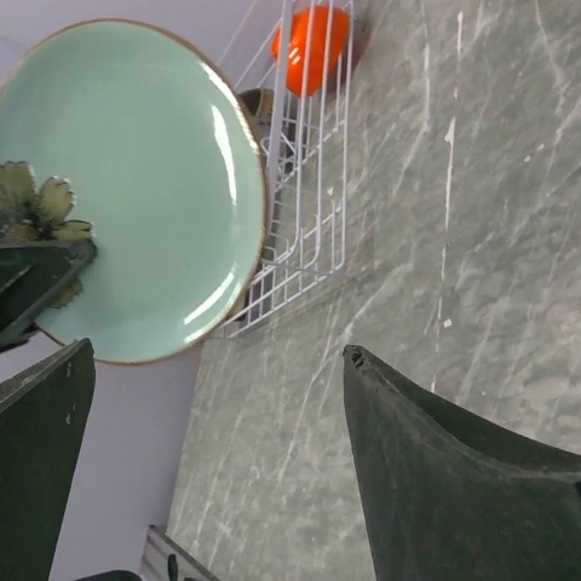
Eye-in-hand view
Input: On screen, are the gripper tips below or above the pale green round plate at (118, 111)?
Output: below
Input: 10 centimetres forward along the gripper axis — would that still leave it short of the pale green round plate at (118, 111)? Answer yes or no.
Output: yes
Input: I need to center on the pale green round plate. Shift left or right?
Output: left
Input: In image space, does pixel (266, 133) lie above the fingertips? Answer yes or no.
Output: yes
